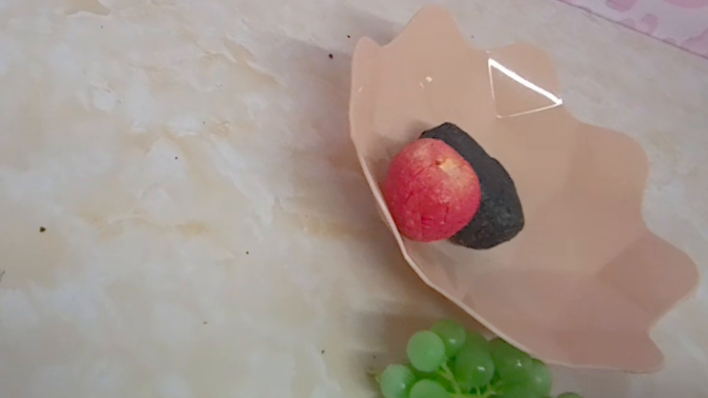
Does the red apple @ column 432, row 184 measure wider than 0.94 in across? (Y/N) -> Y
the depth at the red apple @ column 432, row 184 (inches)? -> The distance between the lens and the red apple @ column 432, row 184 is 14.0 in.
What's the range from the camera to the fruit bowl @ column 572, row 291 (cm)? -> Measured from the camera, the fruit bowl @ column 572, row 291 is 41.9 cm away.
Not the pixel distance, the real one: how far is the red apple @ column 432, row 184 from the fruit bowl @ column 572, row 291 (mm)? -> The real-world distance between the red apple @ column 432, row 184 and the fruit bowl @ column 572, row 291 is approximately 144 mm.
